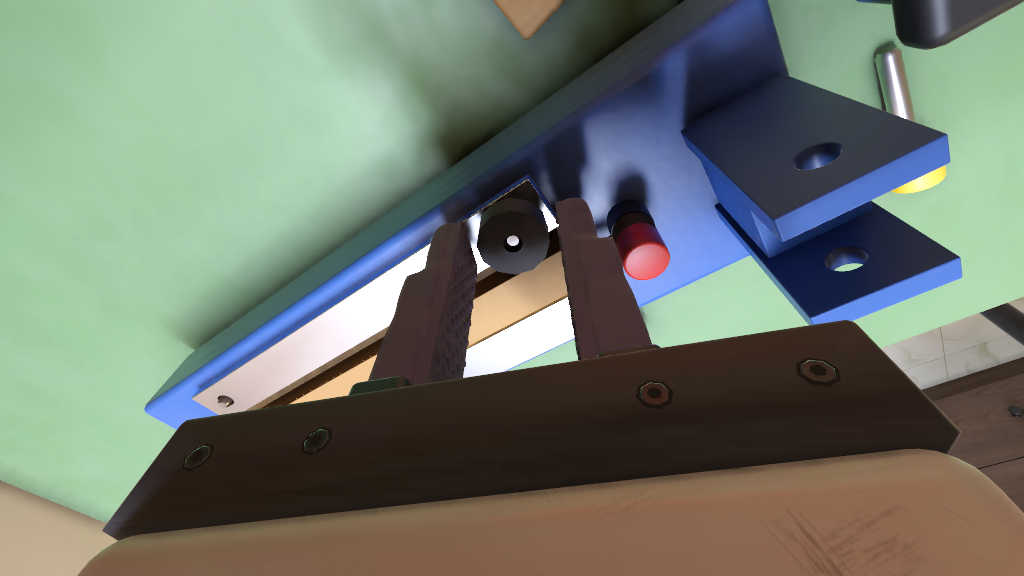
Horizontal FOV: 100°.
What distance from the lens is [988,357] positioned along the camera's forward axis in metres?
1.480

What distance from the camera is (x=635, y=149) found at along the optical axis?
0.149m

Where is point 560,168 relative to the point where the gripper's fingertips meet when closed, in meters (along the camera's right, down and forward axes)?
(0.016, -0.024, 0.002)

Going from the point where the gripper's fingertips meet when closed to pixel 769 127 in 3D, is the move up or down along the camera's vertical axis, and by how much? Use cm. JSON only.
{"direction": "up", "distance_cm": 2.5}

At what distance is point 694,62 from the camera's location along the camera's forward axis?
0.133 meters

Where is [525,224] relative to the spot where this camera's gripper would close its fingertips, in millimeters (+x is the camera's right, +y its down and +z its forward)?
(4, -3, -10)

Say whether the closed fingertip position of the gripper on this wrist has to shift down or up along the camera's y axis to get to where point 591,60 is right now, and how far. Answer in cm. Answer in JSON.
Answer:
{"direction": "up", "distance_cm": 7.6}

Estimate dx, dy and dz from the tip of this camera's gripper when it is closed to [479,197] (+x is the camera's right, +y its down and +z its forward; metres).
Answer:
(-0.013, -0.015, 0.008)

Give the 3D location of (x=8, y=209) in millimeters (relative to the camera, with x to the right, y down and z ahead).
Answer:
(-259, -40, 221)

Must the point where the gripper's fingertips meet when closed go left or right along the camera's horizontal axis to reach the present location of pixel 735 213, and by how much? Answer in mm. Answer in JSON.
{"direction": "right", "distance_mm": 72}

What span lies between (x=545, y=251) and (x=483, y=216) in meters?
0.025

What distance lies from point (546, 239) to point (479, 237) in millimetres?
23

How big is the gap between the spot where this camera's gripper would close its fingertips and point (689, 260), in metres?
0.076

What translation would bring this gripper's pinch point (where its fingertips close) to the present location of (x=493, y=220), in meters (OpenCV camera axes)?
(-0.007, -0.004, -0.011)

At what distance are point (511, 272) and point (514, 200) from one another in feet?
0.083

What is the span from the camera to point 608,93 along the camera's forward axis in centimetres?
13.9

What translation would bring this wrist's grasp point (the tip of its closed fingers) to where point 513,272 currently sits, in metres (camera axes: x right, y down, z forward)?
(0.000, 0.013, 0.001)

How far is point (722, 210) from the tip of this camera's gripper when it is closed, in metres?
0.076

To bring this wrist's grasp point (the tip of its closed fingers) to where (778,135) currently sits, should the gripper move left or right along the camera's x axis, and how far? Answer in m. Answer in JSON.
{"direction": "right", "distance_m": 0.068}

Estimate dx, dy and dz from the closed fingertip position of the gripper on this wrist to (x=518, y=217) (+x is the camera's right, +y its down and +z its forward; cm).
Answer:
(0.1, -0.5, -1.2)
